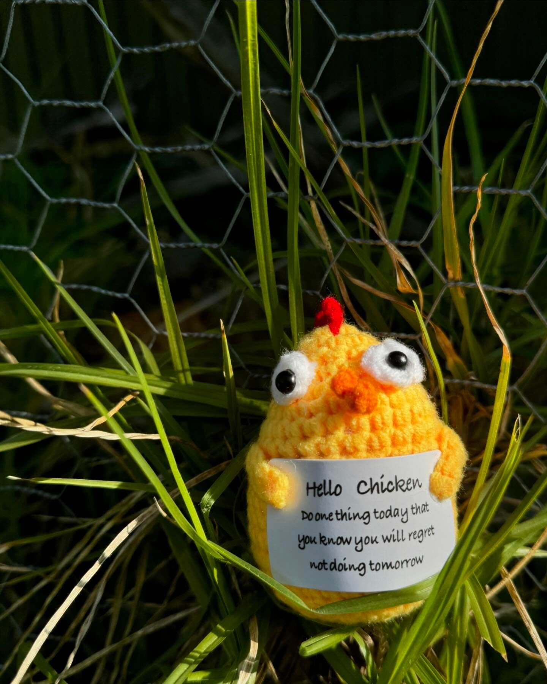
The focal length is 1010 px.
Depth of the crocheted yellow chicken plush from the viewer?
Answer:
Around 0.246 m
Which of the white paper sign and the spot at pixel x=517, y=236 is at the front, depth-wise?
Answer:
The white paper sign
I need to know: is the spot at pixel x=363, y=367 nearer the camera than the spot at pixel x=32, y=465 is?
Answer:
Yes
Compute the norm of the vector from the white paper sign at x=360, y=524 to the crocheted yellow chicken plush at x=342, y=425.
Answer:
Around 0.025 m
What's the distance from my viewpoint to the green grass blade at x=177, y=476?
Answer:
Around 0.247 m
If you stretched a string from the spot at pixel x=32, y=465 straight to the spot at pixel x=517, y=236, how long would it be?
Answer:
Around 0.185 m
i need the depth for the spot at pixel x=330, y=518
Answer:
Around 0.248 m
